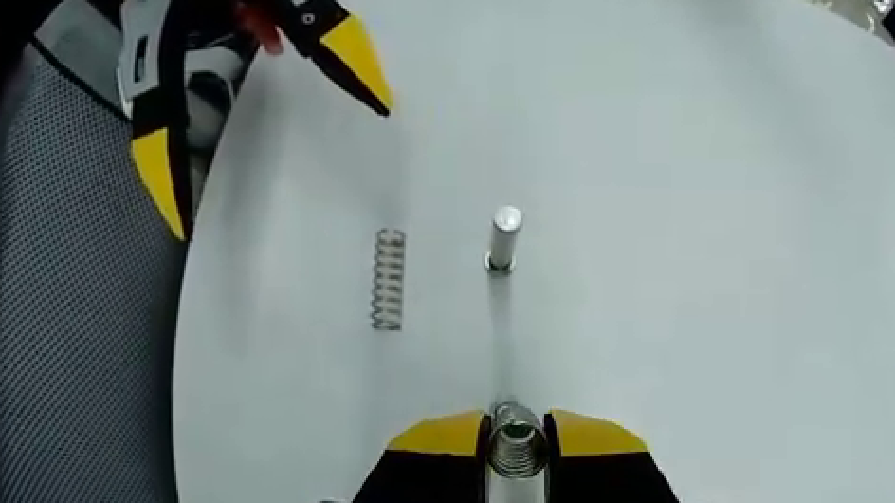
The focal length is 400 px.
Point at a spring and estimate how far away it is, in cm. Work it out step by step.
Location: (393, 242)
Endpoints: (386, 329), (389, 230)
Apparent size = sqrt((389 - 386)^2 + (329 - 230)^2) = 99 px
Physical size ≈ 5.4 cm
Distance from the camera = focal length * physical size / apparent size = 400 * 5.4 / 99 = 21.8 cm
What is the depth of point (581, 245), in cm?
22.5
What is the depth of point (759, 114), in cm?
28.3
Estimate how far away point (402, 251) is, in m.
0.216
